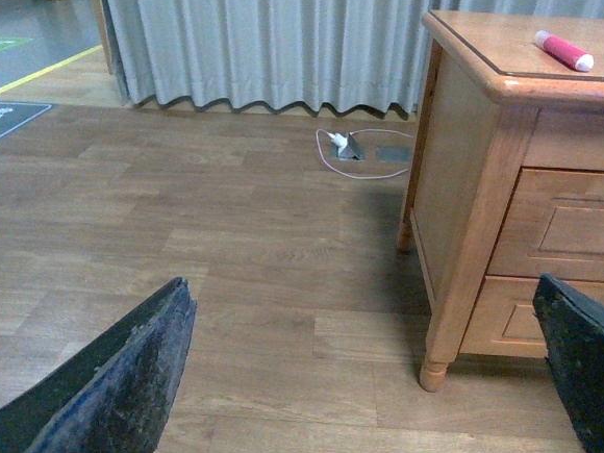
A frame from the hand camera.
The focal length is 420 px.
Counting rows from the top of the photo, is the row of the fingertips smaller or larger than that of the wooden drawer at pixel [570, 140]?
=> The row number is larger for the fingertips.
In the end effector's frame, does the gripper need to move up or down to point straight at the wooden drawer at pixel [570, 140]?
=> It's down in the gripper's frame.
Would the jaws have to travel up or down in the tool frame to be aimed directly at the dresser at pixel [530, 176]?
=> It's down in the gripper's frame.
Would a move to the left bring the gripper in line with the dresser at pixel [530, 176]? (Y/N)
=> N
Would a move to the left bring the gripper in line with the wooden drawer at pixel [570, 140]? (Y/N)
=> N
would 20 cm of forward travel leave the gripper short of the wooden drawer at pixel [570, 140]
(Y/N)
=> Y
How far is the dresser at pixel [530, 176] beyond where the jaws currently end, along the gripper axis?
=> About 31.8 cm, forward only.
